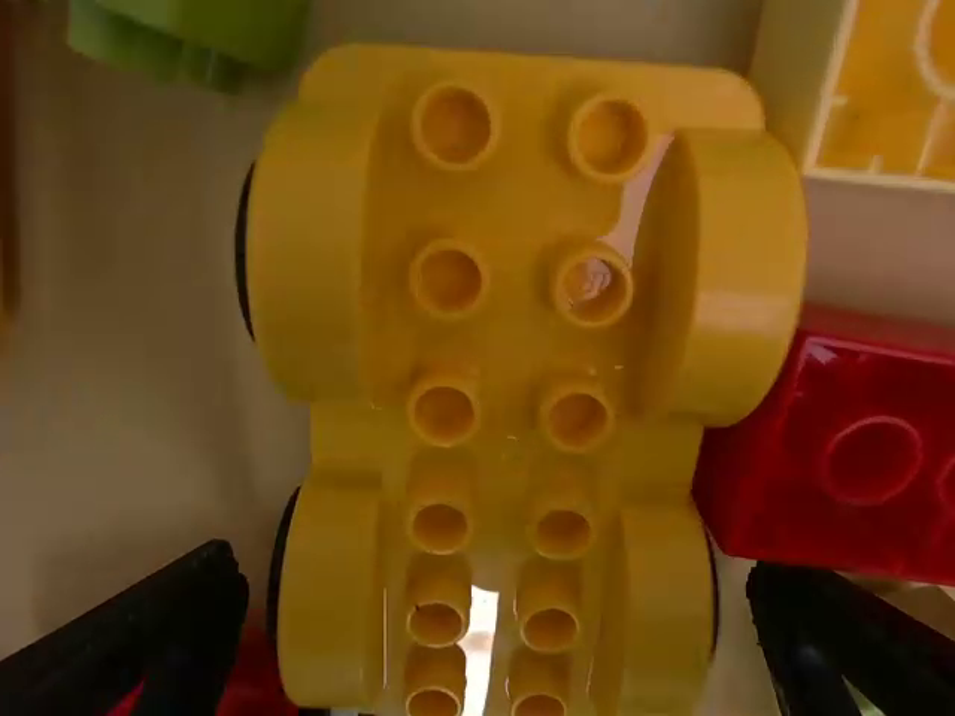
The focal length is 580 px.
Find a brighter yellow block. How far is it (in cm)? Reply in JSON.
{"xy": [512, 387], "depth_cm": 7.3}
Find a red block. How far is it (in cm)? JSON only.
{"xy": [833, 478], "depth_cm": 7.6}
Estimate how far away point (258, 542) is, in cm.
10.7
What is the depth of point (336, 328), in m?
0.062
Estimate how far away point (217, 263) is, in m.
0.089
